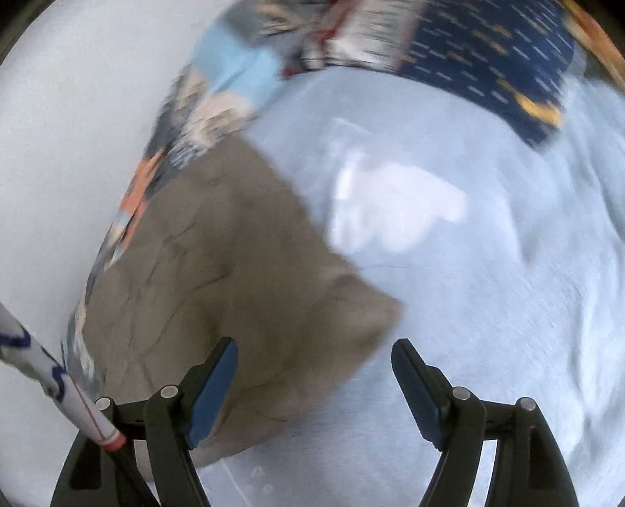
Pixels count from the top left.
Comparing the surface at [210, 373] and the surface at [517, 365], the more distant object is the surface at [517, 365].
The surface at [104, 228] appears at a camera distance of 32 in.
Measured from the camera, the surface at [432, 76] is 10 in away.
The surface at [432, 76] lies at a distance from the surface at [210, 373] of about 16 in.
